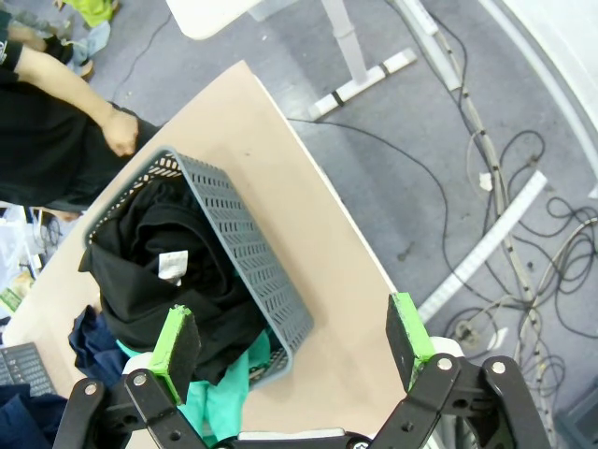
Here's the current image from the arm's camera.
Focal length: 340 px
Q: distance between the black garment at (160, 271) and the bottoms at (220, 407)? Round it.
Around 17 centimetres.
I wonder if the black garment at (160, 271) is further away from the camera than pixel (498, 24). (Y/N)
N.
For my depth test, please say which of pixel (274, 340) and the bottoms at (220, 407) is the farther object.
The more distant is pixel (274, 340).
From this vantage point, how far off is pixel (110, 202)? Round it.
I'd estimate 42 centimetres.
